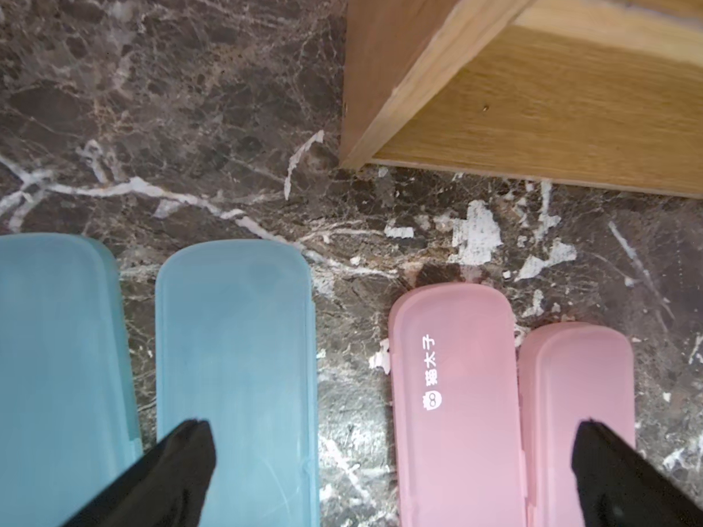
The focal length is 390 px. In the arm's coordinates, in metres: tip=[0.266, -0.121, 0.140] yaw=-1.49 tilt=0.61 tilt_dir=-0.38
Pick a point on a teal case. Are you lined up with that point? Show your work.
Teal case: pixel (233, 289)
Going straight down, the gripper lands at: (324, 332)
Offset right in the picture ~ -0.047 m
Offset up in the picture ~ 0.026 m
Picture right, in the arm's axes = (cos(yaw), sin(yaw)) = (cos(-1.49), sin(-1.49)) = (0.081, -0.997)
Picture up, in the arm's axes = (-sin(yaw), cos(yaw)) = (0.997, 0.081)
Move = offset right * picture right + offset up * picture up = -0.047 * (0.081, -0.997) + 0.026 * (0.997, 0.081) = (0.022, 0.049) m
Target = tip + move = (0.266, -0.121) + (0.022, 0.049) = (0.288, -0.072) m
Length of the move = sqrt(0.022**2 + 0.049**2) = 0.054 m
Lined up (within 0.02 m)? 0.054 >= 0.02, so no
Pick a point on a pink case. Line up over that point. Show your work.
Pink case: pixel (451, 323)
Going straight down, the gripper lands at: (324, 332)
Offset right in the picture ~ 0.070 m
Offset up in the picture ~ 0.004 m
Picture right, in the arm's axes = (cos(yaw), sin(yaw)) = (cos(-1.49), sin(-1.49)) = (0.081, -0.997)
Picture up, in the arm's axes = (-sin(yaw), cos(yaw)) = (0.997, 0.081)
Move = offset right * picture right + offset up * picture up = 0.070 * (0.081, -0.997) + 0.004 * (0.997, 0.081) = (0.010, -0.069) m
Target = tip + move = (0.266, -0.121) + (0.010, -0.069) = (0.276, -0.190) m
Length of the move = sqrt(0.010**2 + (-0.069)**2) = 0.070 m
Already lined up (within 0.02 m)? 0.070 >= 0.02, so no
